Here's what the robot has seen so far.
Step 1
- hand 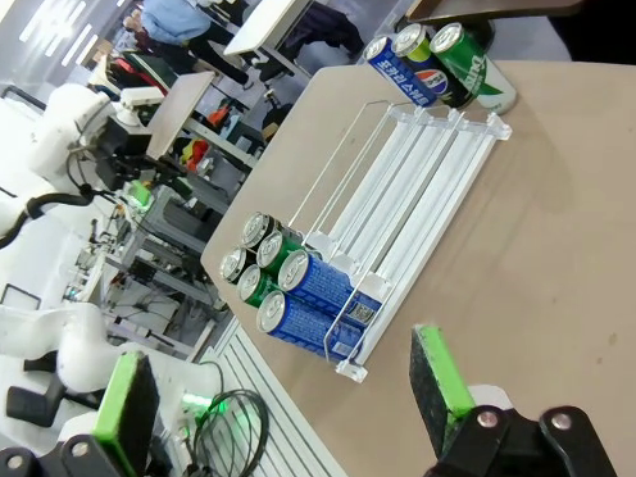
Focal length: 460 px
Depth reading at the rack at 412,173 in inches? 26.2 inches
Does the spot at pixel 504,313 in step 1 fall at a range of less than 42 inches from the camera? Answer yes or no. Yes
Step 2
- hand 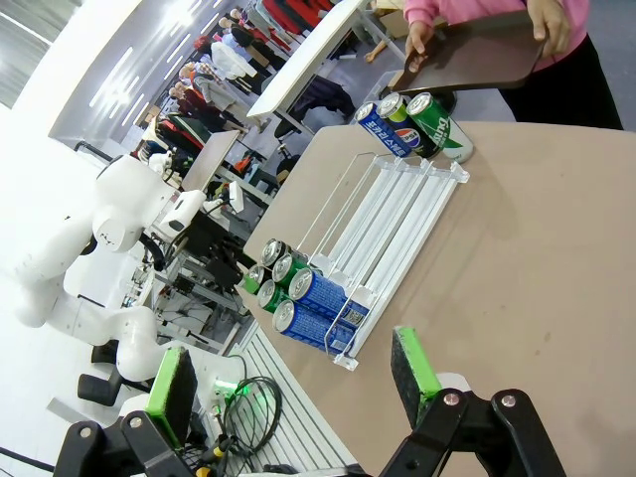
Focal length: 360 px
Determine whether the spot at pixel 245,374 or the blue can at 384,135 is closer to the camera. The blue can at 384,135
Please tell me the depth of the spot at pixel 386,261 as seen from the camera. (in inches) 24.3 inches
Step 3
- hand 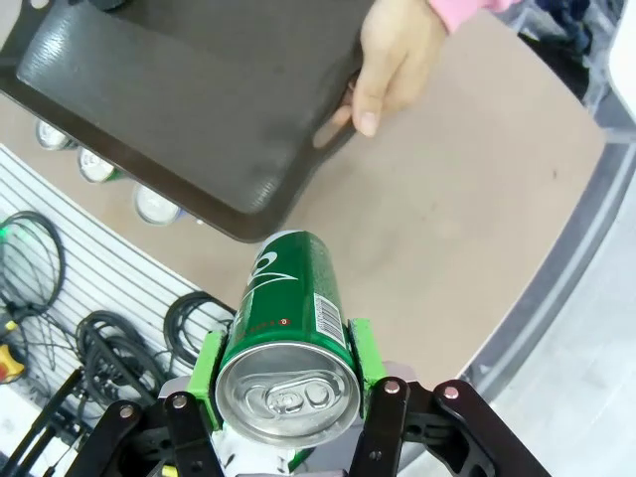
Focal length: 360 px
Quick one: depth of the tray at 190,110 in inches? 11.8 inches
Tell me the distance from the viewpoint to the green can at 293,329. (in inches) 4.4 inches
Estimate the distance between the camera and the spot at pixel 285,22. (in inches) 11.3 inches
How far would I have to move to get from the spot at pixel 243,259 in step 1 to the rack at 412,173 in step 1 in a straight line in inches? 10.7 inches
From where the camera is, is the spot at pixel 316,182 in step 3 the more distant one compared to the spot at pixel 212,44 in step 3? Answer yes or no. Yes
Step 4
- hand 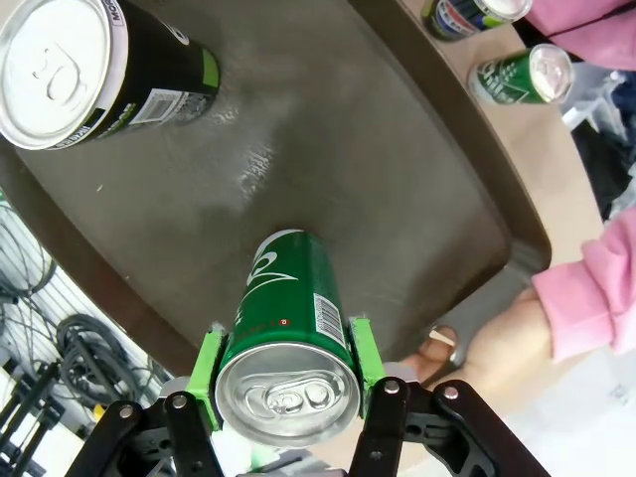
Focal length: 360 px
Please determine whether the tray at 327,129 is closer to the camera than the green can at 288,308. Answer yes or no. No
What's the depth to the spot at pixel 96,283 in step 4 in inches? 9.0 inches
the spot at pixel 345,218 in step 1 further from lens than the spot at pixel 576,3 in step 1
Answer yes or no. Yes
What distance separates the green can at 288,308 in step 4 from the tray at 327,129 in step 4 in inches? 5.4 inches
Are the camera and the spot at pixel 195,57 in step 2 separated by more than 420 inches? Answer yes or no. No
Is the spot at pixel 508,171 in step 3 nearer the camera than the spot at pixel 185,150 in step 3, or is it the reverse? The spot at pixel 185,150 in step 3
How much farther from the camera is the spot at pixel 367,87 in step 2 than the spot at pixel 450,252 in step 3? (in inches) 109.2 inches
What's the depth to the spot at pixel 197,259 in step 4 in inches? 9.7 inches
